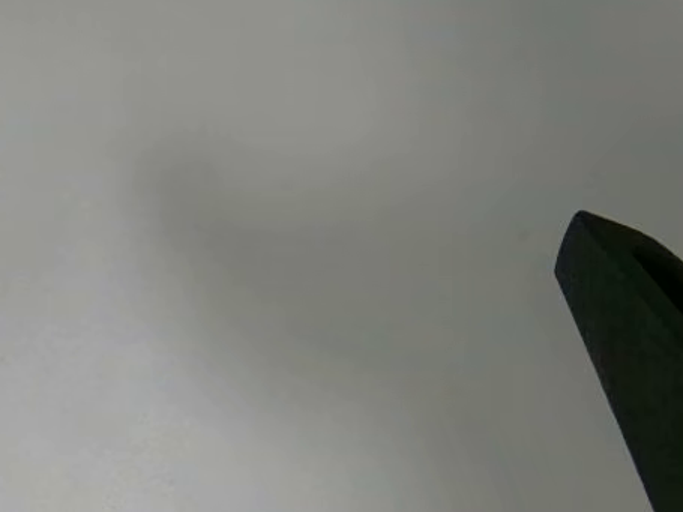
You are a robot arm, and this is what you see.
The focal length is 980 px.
The estimated depth of pixel (336, 274) from the camera is 10.0 inches.
The camera is separated from pixel (288, 320) by 9.9 inches.
The z-distance from the camera to pixel (155, 251) is 9.9 inches.
In camera coordinates, pixel (550, 352) has a depth of 10.1 inches.
The depth of pixel (176, 452) is 9.8 inches.
